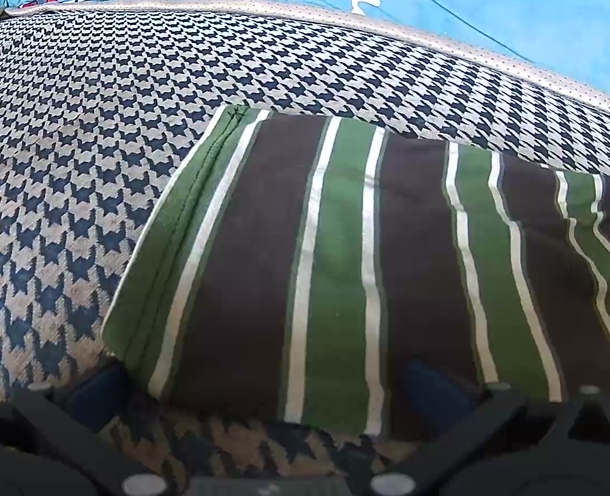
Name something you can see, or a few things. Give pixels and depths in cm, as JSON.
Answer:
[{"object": "striped shirt", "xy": [371, 263], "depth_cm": 18.8}, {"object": "houndstooth sofa seat", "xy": [32, 167], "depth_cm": 24.7}]

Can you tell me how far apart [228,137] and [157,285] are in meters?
0.120

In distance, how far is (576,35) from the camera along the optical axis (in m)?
0.380

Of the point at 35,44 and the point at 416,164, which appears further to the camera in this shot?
the point at 35,44

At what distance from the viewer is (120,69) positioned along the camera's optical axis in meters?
0.371

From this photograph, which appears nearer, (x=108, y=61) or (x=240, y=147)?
(x=240, y=147)

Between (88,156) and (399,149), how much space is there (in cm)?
20.8

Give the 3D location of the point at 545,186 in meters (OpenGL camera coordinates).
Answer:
(0.156, 0.040, -0.239)

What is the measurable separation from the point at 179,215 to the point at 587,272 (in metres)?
0.214

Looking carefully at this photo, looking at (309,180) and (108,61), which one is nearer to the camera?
(309,180)

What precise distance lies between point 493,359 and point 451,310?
0.094 feet

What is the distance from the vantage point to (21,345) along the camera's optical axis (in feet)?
0.497

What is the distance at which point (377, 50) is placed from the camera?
401mm

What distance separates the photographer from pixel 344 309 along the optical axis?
6.55 inches

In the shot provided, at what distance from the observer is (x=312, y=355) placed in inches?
5.93

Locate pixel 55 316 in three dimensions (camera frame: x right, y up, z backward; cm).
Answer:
(-11.1, -3.0, -16.3)

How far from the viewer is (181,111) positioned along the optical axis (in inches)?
12.09

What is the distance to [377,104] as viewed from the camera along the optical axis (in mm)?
318
